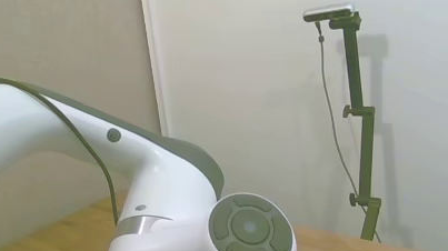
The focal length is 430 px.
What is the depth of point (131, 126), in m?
0.447
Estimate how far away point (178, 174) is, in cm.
43.5
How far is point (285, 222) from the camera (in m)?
0.367
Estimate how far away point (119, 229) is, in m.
0.416
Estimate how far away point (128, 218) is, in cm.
41.5
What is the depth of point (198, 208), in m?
0.424
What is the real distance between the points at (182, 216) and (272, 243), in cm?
9.5
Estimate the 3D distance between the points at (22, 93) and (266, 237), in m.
0.243
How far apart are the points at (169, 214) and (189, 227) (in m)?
0.038
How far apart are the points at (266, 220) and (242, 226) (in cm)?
2.1
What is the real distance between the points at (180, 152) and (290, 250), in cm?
15.4
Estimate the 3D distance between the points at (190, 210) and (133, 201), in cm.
5.8
